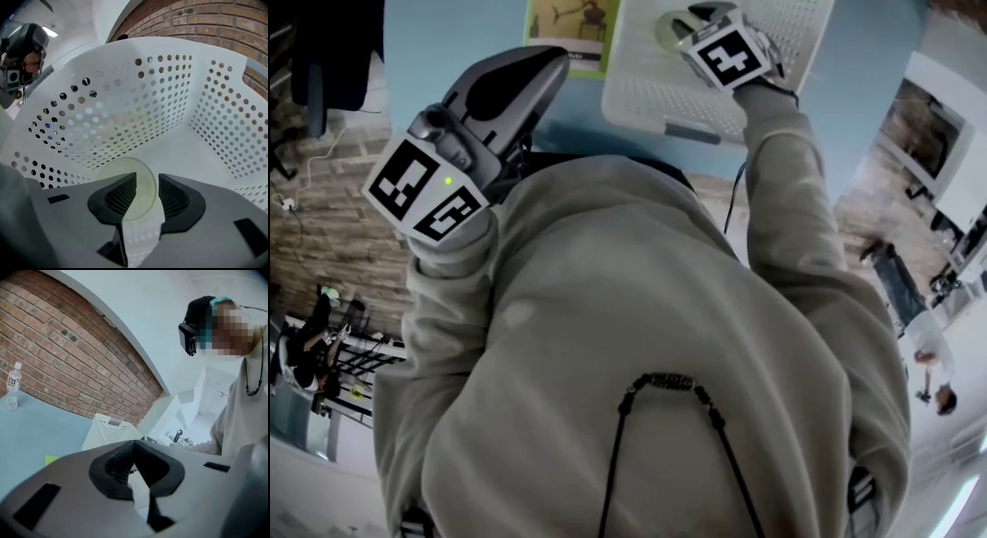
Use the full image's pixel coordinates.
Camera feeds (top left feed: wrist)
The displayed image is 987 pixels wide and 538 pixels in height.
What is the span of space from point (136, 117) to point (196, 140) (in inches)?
6.61

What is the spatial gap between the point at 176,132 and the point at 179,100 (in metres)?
0.09

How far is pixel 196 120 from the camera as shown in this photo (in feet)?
0.53

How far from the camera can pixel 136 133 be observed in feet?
0.52

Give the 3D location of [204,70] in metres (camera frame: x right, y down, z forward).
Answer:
(0.123, -0.119, 0.086)

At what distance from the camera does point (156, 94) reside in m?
0.11

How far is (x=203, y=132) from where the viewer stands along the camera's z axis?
0.15 meters

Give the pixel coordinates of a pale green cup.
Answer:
(129, 166)

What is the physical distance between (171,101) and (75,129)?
6.53 inches

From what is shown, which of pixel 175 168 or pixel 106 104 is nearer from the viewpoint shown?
pixel 106 104

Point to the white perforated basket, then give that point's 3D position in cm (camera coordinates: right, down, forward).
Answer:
(135, 99), at (0.1, -4.9, 10.9)

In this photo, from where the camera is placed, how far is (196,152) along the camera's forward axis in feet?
0.50

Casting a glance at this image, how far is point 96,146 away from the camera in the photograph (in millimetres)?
141

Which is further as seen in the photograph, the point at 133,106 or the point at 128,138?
the point at 128,138

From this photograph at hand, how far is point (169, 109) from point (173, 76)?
6.2 cm

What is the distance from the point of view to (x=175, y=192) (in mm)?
63

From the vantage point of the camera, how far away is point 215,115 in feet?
0.35

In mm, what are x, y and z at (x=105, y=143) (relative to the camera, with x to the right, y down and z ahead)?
(-53, 17, 144)
